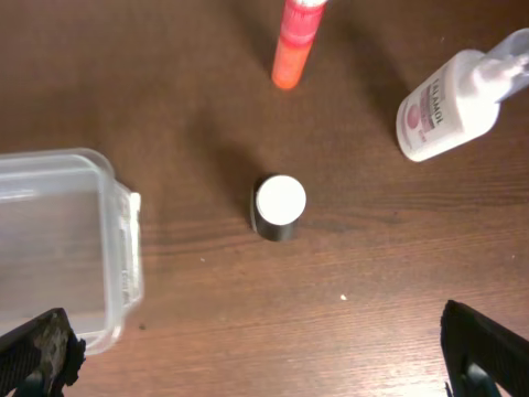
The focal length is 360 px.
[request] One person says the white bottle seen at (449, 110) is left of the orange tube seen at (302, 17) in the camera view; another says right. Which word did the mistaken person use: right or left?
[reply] left
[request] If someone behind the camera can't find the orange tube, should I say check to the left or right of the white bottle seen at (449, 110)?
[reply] left
